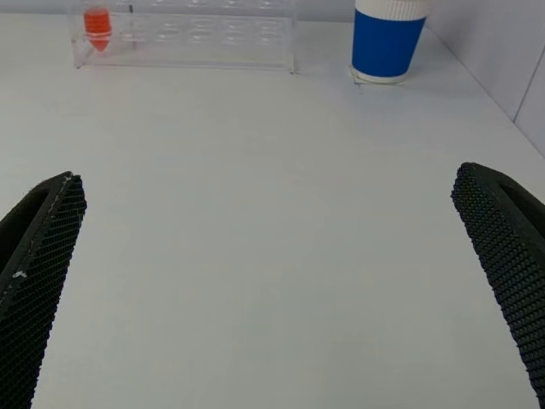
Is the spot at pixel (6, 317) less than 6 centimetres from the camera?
No

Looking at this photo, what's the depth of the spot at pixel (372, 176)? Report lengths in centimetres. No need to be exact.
About 39 centimetres from the camera.

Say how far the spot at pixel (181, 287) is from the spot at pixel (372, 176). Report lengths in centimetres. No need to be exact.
It comes to 18 centimetres.

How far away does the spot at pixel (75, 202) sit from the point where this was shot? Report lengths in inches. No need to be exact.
The depth is 5 inches.

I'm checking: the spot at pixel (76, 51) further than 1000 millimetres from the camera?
No

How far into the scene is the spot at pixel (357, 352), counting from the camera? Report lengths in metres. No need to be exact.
The depth is 0.26 metres.

